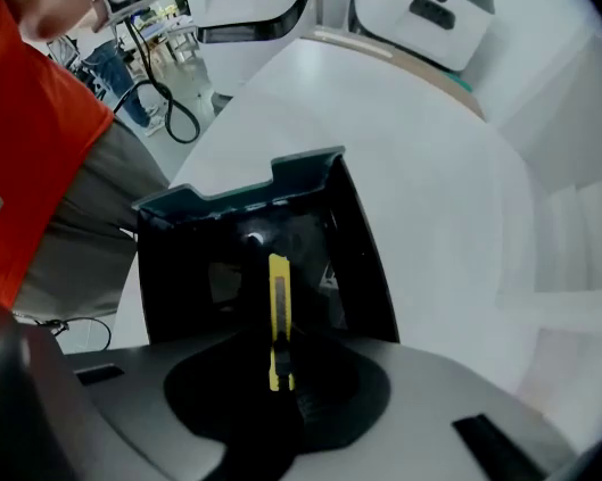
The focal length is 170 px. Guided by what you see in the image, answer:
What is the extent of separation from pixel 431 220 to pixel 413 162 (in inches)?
2.49

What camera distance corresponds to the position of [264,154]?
146 mm

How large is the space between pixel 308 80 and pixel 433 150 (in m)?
0.174

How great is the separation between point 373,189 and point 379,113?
0.350ft

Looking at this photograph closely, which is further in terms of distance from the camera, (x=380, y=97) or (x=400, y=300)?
(x=380, y=97)

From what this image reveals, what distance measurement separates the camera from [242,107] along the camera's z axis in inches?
6.13

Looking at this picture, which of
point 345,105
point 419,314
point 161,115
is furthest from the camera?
point 161,115

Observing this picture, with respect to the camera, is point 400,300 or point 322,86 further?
point 322,86

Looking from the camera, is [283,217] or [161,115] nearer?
[283,217]

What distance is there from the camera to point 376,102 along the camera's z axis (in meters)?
0.166

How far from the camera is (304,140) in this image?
0.495ft

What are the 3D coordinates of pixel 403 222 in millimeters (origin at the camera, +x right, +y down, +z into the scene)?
(92, -15, 142)

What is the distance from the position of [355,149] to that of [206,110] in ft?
3.859

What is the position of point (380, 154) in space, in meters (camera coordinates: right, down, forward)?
(0.081, -0.085, 0.153)

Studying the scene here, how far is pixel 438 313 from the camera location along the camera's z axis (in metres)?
0.130

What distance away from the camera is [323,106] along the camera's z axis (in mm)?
161

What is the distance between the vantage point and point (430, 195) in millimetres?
148

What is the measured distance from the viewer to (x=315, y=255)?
13.8cm

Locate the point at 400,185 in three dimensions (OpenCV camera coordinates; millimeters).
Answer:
(95, -51, 148)

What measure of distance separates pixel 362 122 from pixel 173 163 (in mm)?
1035

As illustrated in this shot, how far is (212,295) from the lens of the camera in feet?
0.441

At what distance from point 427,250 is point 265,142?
181 millimetres

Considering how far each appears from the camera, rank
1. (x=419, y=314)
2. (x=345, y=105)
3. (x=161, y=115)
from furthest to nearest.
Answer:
(x=161, y=115) > (x=345, y=105) > (x=419, y=314)
